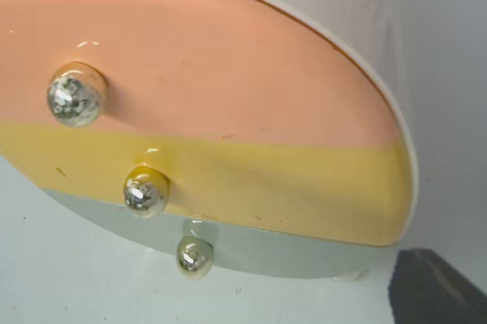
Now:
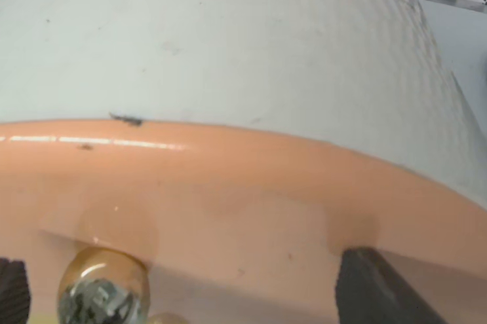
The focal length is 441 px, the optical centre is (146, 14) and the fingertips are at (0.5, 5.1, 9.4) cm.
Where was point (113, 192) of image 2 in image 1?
[72, 17]
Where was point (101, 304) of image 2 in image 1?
[68, 91]
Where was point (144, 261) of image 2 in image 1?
[104, 74]
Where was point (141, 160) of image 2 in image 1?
out of view
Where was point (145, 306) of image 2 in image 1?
[107, 105]
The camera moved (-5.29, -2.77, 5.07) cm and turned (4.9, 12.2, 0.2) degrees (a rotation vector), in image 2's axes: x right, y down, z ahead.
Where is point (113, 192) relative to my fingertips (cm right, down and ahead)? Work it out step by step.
Match in image 1: (72, 17)
Lens distortion: small, but non-square pixels can throw off triangulation
Depth by eye ≈ 9.0 cm
Right of the camera ≈ -0.7 cm
Down from the camera ≈ 3.4 cm
Offset = (right, down, depth) - fingertips = (-0.7, 3.4, 9.0) - (0.5, 5.1, 9.4) = (-1.2, -1.7, -0.4) cm
Between the fingers? maybe
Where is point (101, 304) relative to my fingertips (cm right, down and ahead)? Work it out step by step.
Match in image 1: (68, 91)
Lens distortion: small
Without the rotation = (68, 91) rotated by (-4.9, -12.2, -0.2) degrees = (-37, 138)
Parallax in y = 138 - 304 = -166 px
Pixels from centre = 138 - 14 = 124 px
Depth = (focal length * move down - pixels from centre * move ahead) / parallax = (441 * (-2.77) - 124 * 5.07) / (-166) = (-1221.57 - 628.68) / (-166) = -1850.25 / (-166) = 11.1 cm
Right of the camera ≈ -1.2 cm
Down from the camera ≈ 6.8 cm
Offset = (right, down, depth) - fingertips = (-1.2, 6.8, 11.1) - (0.5, 5.1, 9.4) = (-1.7, 1.7, 1.7) cm
Between the fingers? no
